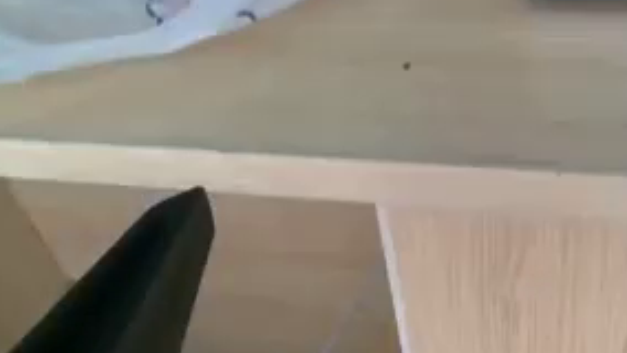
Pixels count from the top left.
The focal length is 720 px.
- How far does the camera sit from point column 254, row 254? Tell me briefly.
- 108 centimetres from the camera.
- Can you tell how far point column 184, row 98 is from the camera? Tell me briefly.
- Close to 28 centimetres.
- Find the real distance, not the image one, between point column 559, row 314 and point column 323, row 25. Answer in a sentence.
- My estimate is 15 centimetres.
